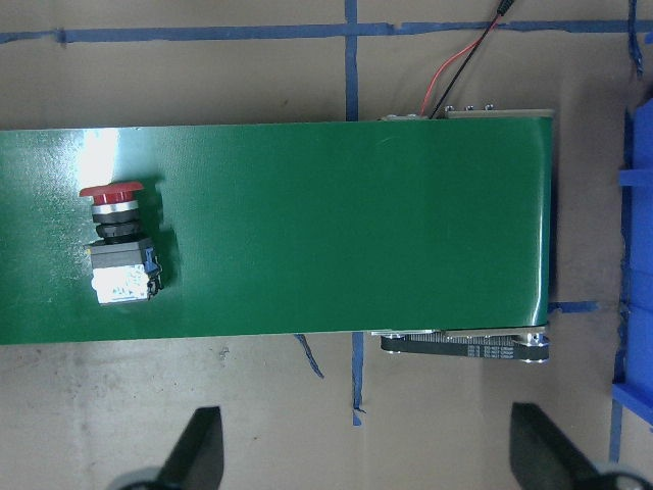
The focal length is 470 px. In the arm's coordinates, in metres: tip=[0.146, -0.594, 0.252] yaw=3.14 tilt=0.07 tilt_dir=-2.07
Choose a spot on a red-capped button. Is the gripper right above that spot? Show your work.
Red-capped button: at (114, 193)
Spot straight below the gripper: (338, 312)
Gap right in the image ≈ -0.147 m
Gap up in the image ≈ 0.088 m
Image right, in the arm's axes = (cos(yaw), sin(yaw)) = (cos(3.14), sin(3.14)) = (-1.000, 0.002)
Image up, in the arm's axes = (-sin(yaw), cos(yaw)) = (-0.002, -1.000)
Move = gap right × image right + gap up × image up = -0.147 × (-1.000, 0.002) + 0.088 × (-0.002, -1.000) = (0.147, -0.088) m
New position = tip + move = (0.146, -0.594) + (0.147, -0.088) = (0.293, -0.682) m
Length of the move = √(0.147² + (-0.088)²) = 0.171 m
Lined up (within 0.02 m)? 0.171 ≥ 0.02, so no
